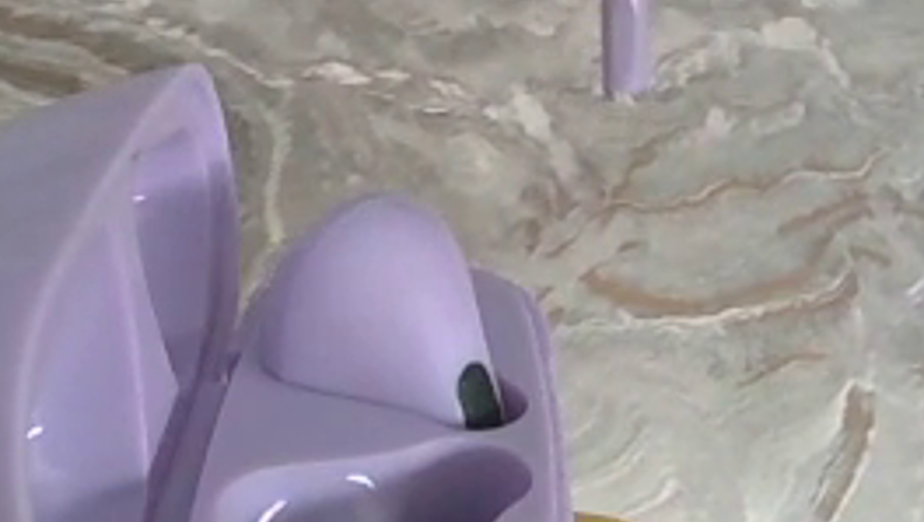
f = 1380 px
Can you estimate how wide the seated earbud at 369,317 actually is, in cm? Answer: approx. 1.2 centimetres
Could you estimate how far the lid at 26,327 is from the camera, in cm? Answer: approx. 6.3 centimetres
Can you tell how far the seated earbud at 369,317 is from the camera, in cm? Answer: approx. 7.7 centimetres
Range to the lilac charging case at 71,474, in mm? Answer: approx. 66 millimetres
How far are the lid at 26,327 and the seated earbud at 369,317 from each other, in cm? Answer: approx. 2.1 centimetres
